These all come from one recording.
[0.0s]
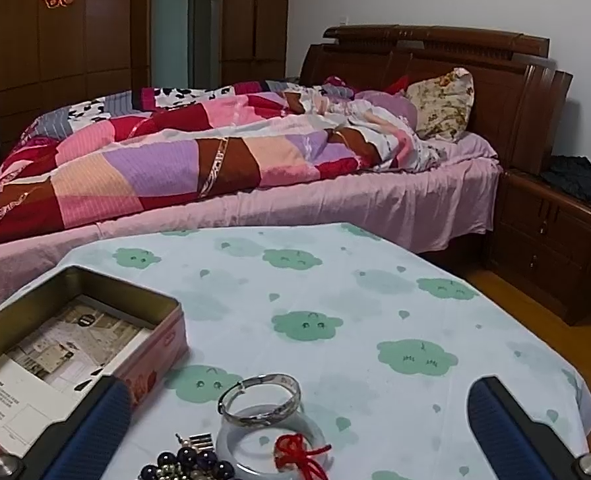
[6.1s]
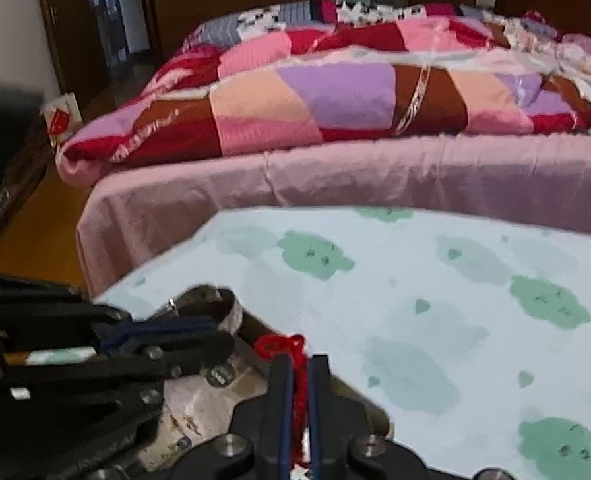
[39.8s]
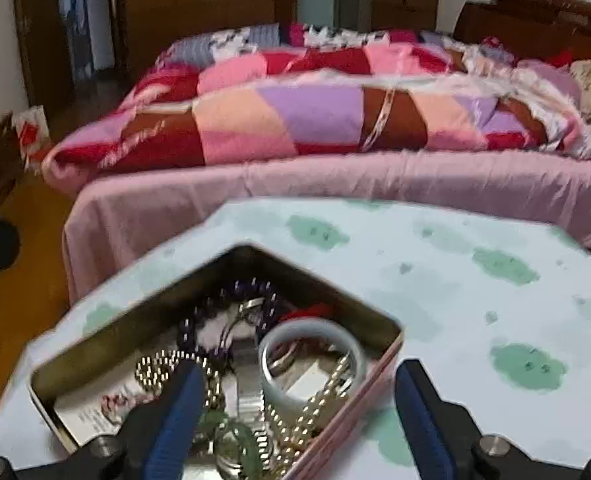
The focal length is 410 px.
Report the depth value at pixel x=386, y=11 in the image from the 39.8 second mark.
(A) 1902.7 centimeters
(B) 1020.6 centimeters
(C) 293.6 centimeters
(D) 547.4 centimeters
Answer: C
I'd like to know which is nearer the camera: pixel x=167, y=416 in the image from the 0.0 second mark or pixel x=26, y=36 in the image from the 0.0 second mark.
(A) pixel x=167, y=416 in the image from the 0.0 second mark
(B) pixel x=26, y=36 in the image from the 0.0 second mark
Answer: A
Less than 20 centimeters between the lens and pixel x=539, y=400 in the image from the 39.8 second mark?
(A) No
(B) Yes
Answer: A
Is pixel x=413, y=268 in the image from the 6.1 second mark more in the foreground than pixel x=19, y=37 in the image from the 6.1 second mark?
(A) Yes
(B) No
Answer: A
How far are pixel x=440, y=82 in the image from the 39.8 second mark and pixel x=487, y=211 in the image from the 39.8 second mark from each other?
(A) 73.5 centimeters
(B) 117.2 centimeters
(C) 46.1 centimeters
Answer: C
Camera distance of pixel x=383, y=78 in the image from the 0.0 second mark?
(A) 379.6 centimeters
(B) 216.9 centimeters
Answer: B
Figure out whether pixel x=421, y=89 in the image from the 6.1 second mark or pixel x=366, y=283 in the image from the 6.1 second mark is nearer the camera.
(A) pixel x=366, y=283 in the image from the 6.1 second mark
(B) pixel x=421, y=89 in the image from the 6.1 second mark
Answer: A
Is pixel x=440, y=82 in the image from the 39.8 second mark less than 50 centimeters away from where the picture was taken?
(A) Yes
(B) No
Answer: B
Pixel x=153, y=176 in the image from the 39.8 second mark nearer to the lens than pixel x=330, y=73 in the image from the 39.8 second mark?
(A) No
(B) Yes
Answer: B
